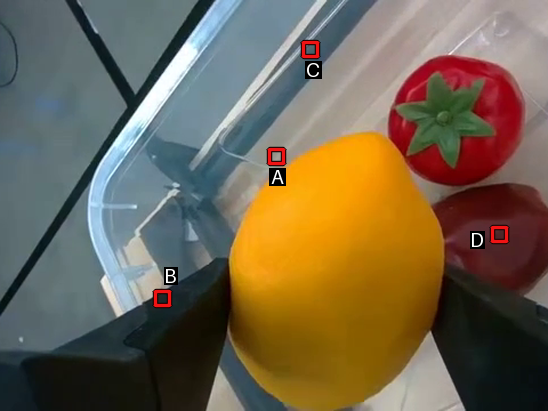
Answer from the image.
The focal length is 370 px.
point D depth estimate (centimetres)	17
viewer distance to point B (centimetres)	8
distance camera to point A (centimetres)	31
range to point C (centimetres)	28
